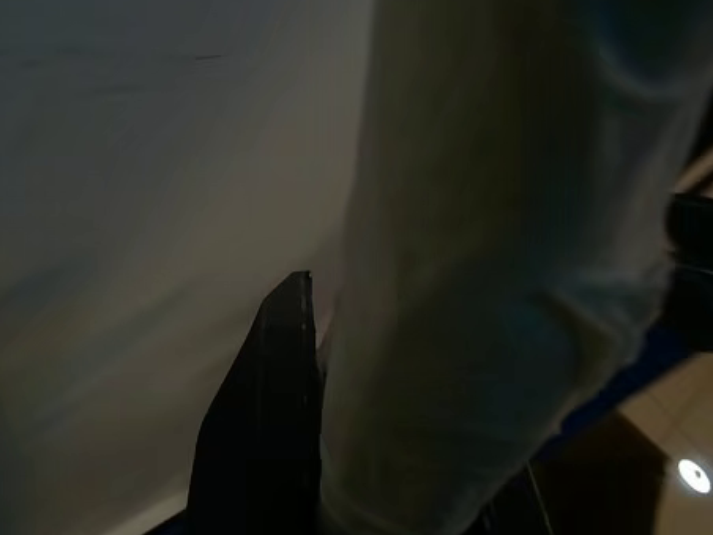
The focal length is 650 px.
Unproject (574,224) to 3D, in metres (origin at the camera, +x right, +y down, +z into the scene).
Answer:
(0.016, -0.003, 0.049)

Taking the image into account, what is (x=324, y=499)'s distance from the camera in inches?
2.50

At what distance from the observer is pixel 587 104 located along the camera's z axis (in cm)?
4.5

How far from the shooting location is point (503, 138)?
0.151 ft

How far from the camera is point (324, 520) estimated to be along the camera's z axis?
64mm

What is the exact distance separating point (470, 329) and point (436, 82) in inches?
0.76

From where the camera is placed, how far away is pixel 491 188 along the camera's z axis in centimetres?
4.8

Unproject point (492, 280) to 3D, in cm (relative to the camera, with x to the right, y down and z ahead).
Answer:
(1.0, 0.1, 5.0)

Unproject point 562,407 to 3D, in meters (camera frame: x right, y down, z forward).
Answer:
(0.018, 0.012, 0.059)

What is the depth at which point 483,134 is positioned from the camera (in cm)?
4.6

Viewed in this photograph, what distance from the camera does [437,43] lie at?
0.046 meters

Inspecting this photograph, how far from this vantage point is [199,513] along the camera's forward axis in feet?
0.206

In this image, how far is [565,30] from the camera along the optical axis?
42 mm

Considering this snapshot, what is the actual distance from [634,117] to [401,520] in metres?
0.039
